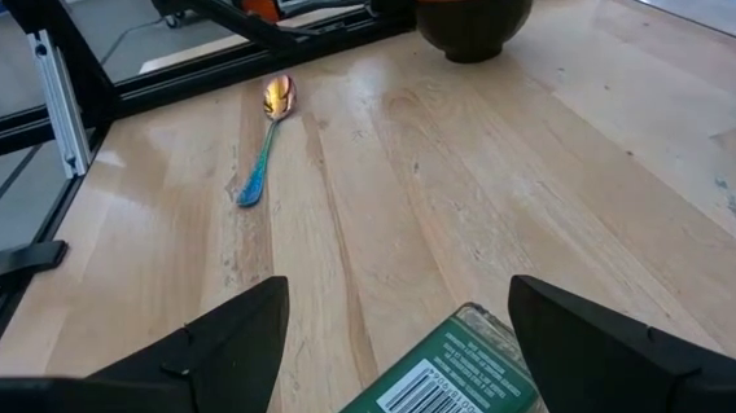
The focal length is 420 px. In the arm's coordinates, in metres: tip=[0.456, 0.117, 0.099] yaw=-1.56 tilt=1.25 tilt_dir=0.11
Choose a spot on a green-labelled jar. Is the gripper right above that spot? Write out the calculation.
Green-labelled jar: at (439, 392)
Going straight down, the gripper lands at: (428, 387)
Gap right in the picture ≈ 0.004 m
Gap up in the picture ≈ -0.002 m
Picture right, in the arm's axes = (cos(yaw), sin(yaw)) = (cos(-1.56), sin(-1.56)) = (0.011, -1.000)
Picture up, in the arm's axes = (-sin(yaw), cos(yaw)) = (1.000, 0.011)
Move = gap right × picture right + gap up × picture up = 0.004 × (0.011, -1.000) + (-0.002) × (1.000, 0.011) = (-0.002, -0.004) m
New position = tip + move = (0.456, 0.117) + (-0.002, -0.004) = (0.454, 0.113) m
Length of the move = √((-0.002)² + (-0.004)²) = 0.004 m
Lined up (within 0.02 m)? 0.004 < 0.02, so yes
